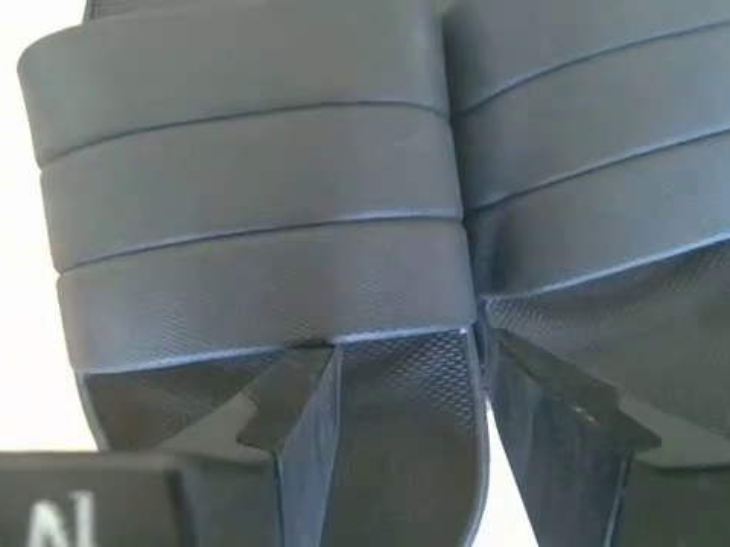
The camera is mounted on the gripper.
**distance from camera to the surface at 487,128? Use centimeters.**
Around 12.1 centimeters

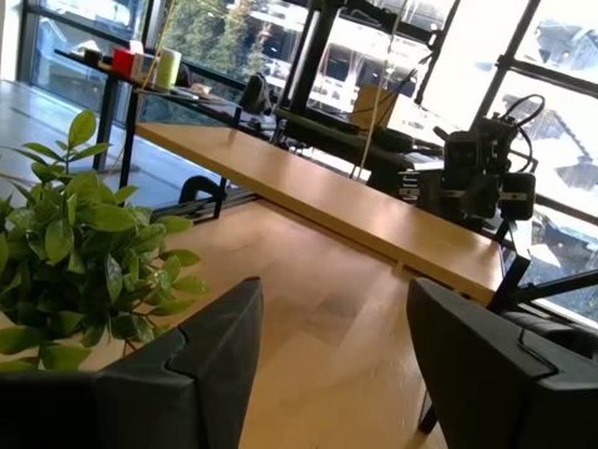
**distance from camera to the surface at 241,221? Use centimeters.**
Around 69.0 centimeters

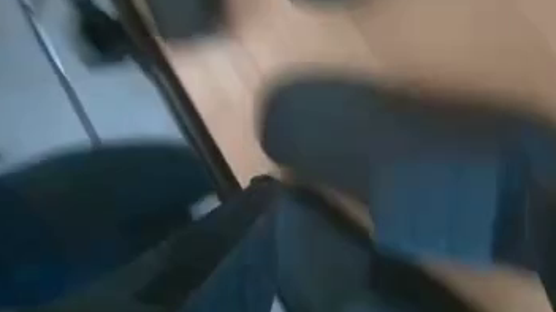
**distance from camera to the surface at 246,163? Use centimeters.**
Around 45.8 centimeters

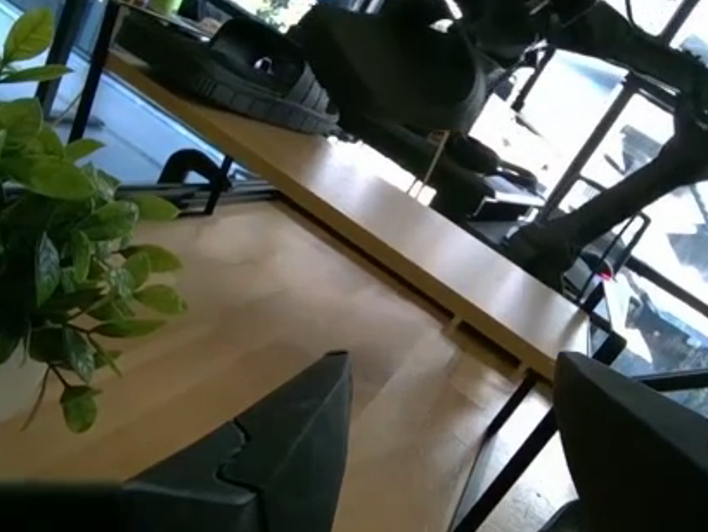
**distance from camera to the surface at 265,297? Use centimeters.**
Around 54.0 centimeters

